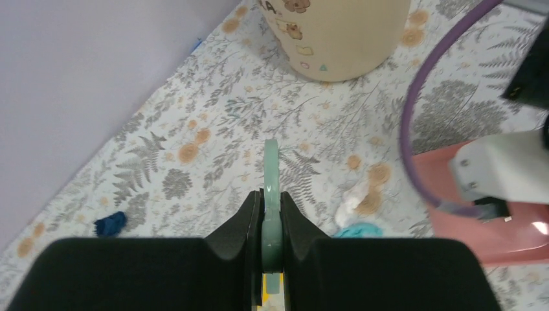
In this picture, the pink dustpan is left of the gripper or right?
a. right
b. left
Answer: a
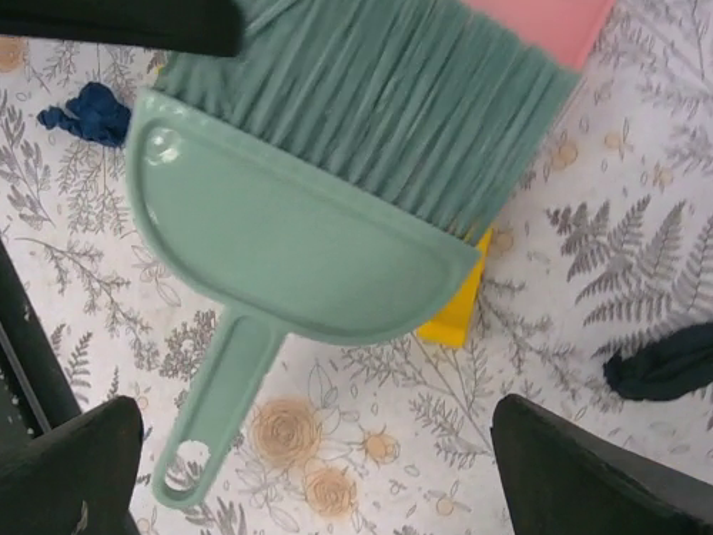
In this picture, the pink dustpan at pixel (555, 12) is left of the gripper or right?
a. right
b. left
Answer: a
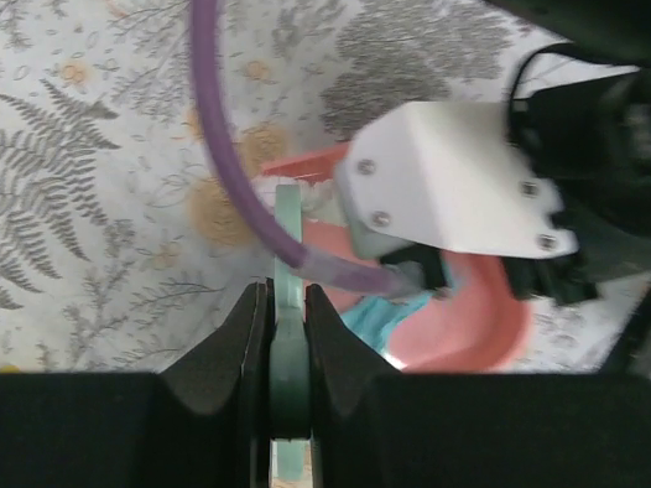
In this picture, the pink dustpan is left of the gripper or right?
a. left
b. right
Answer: b
